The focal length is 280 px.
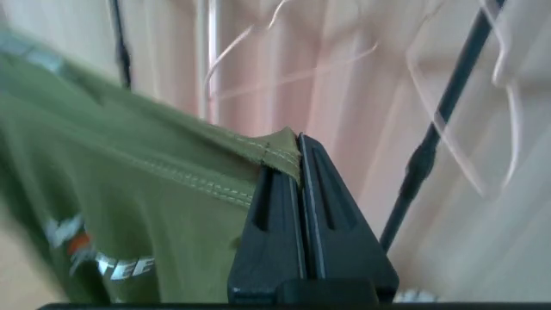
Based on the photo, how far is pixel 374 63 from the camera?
61.6 centimetres

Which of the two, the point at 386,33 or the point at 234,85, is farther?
the point at 234,85

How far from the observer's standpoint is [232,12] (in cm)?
64.9

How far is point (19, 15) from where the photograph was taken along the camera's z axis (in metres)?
0.927

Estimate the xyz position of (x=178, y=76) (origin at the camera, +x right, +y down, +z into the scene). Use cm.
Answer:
(-26.6, -22.3, 78.2)

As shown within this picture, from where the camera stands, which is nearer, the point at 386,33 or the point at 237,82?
the point at 386,33

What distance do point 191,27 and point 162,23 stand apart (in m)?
0.072

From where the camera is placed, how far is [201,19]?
0.705 m

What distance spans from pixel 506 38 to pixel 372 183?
42.2 cm

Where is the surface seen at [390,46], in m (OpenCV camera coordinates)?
(0.244, -0.229, 0.585)

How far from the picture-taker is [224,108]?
805mm

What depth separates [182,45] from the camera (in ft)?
2.436

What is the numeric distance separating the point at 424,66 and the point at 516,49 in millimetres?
151

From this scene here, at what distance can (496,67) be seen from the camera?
1.754 ft

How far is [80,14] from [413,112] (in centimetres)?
97.0

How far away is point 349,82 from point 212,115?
41.3cm

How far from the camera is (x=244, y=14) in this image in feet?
2.142

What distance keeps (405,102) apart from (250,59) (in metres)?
0.385

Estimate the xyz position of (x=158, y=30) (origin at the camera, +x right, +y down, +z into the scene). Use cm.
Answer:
(-30.0, -32.7, 72.7)

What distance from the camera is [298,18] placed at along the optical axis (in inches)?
24.21

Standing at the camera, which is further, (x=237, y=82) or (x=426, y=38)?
(x=237, y=82)
